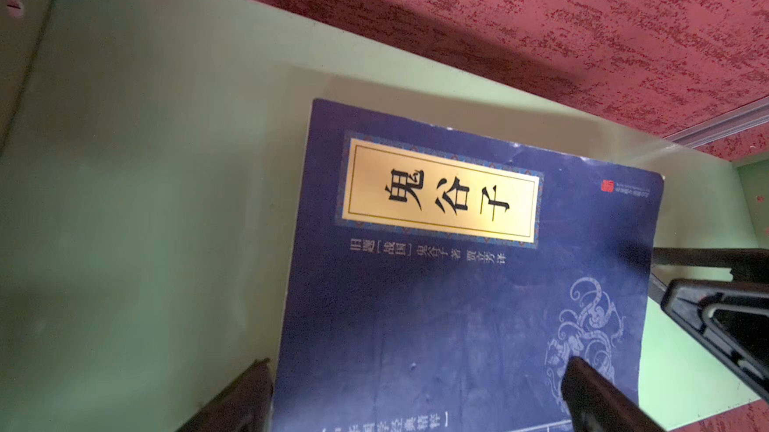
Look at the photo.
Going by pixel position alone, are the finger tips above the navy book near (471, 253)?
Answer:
no
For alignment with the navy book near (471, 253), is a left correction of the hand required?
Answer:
no
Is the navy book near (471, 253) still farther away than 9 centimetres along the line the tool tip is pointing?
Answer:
no
